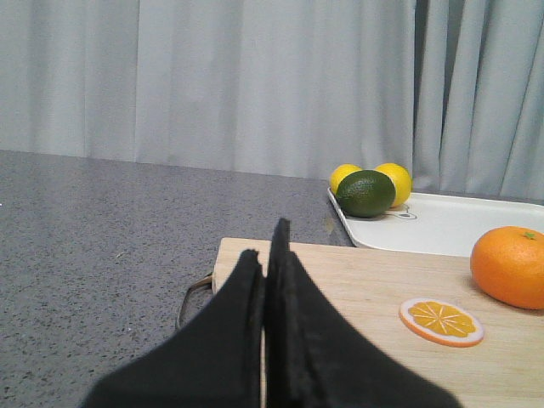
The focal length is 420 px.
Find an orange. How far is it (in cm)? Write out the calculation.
Position in the image: (507, 257)
Edge pixels: (507, 226), (507, 303)
Apparent size = 303 - 226 = 77 px
Physical size: about 6.5 cm
Depth = focal length * physical size / apparent size = 420 * 6.5 / 77 = 35.5 cm
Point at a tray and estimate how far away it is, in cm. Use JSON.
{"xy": [437, 224], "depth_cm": 58.6}
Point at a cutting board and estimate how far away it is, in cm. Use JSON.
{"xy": [497, 373], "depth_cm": 25.9}
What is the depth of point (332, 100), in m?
0.76
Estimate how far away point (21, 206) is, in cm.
50.1
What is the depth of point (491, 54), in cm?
75.2
